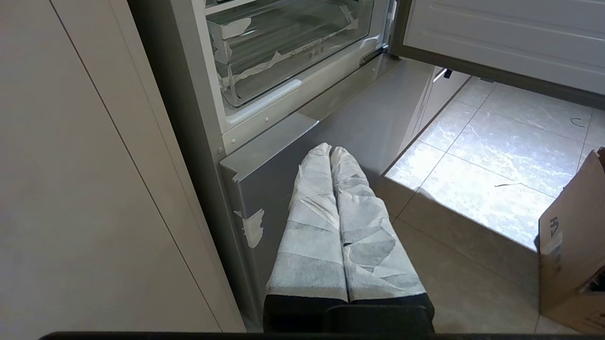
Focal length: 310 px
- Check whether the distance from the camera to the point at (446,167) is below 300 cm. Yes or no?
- yes
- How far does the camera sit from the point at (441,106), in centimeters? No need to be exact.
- 188 cm
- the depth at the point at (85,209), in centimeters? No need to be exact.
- 39 cm
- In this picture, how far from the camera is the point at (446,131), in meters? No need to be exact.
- 1.86 m
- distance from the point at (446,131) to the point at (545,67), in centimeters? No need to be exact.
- 133 cm
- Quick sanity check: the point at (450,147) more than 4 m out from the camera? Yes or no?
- no
